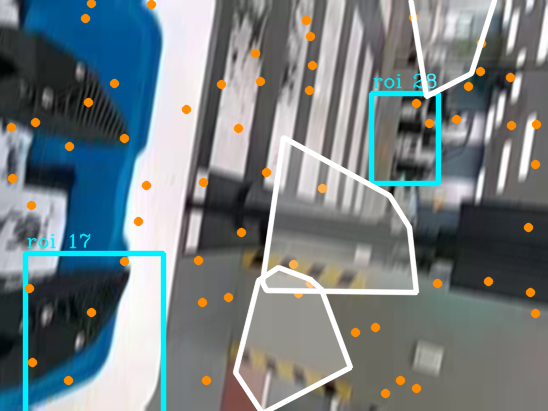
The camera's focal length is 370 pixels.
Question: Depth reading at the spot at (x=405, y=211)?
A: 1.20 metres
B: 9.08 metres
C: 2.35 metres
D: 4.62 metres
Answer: B

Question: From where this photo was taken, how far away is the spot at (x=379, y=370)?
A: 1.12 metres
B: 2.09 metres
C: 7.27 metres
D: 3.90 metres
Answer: B

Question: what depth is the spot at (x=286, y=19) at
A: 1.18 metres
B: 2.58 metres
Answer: B

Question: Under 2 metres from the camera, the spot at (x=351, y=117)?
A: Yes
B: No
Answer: B

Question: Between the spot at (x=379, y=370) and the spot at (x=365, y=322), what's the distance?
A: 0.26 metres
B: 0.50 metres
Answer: A

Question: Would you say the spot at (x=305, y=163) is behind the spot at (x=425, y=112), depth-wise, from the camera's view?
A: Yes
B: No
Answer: B

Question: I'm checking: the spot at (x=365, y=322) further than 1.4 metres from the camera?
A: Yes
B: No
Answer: A

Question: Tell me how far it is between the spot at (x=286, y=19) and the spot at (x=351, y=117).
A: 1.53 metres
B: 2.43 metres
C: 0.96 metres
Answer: B

